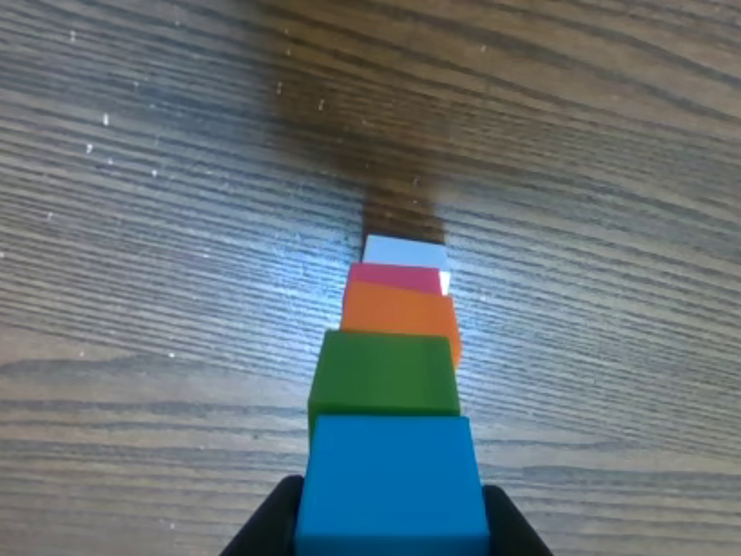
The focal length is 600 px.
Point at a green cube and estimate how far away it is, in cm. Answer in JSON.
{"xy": [384, 373], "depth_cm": 10.7}
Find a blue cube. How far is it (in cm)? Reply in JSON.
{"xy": [394, 522], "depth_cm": 7.8}
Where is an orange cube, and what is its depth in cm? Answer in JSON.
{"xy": [384, 308], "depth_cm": 13.1}
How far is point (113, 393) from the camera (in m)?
0.219
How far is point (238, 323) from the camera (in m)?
0.206
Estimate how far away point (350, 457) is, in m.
0.088
